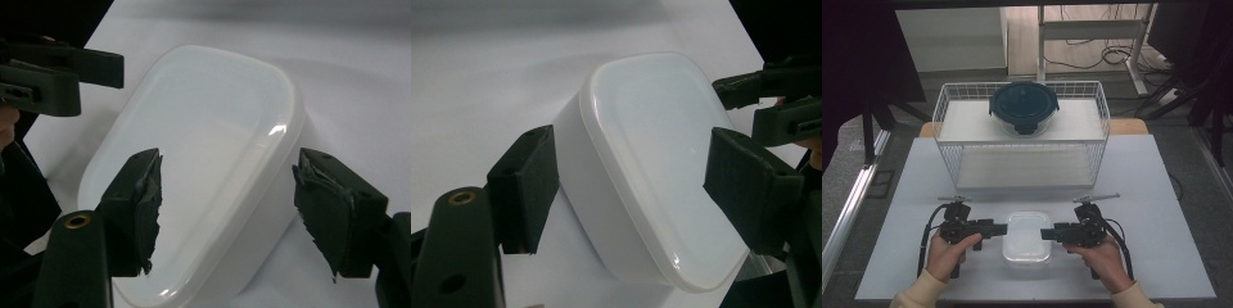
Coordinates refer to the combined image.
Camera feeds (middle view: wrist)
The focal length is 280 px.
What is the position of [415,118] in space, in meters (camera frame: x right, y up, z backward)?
(-0.099, 0.017, -0.136)

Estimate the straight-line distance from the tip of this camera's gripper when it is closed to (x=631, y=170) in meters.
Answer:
0.013

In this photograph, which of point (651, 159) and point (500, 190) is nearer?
point (500, 190)

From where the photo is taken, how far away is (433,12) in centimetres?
15.9

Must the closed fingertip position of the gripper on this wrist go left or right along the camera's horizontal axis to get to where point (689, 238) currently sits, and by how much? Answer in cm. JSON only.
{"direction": "right", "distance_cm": 2.6}

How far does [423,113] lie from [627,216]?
0.376 feet

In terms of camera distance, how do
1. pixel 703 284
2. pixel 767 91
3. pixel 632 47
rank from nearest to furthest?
pixel 703 284 < pixel 767 91 < pixel 632 47

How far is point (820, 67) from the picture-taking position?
211 mm

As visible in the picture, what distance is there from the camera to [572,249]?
0.162 m

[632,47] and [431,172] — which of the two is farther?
[632,47]

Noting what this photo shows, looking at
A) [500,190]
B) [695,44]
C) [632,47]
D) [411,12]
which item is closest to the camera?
[500,190]

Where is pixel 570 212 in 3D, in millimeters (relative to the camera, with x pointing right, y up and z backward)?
(-28, -36, -170)

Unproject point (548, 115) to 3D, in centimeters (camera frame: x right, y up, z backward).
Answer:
(-4.5, 2.5, -18.4)

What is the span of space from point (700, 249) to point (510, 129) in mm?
124

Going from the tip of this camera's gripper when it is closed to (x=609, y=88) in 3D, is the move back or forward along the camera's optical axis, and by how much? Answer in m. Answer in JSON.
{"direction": "forward", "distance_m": 0.020}

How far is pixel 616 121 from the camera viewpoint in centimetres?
12.8

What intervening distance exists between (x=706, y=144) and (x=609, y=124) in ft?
0.239

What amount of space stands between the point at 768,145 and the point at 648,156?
0.082 meters

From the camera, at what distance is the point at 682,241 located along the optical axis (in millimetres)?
129

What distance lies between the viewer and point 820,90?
0.212 m

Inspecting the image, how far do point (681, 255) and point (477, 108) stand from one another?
13.3 cm

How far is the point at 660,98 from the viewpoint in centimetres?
15.6

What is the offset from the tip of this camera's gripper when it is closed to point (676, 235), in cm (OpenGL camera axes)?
(1.8, -3.5, -1.5)

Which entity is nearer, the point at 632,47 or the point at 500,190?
the point at 500,190

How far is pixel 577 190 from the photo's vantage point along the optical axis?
0.157 meters

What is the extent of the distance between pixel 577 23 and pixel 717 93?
12.7 cm

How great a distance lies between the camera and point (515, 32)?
0.624ft
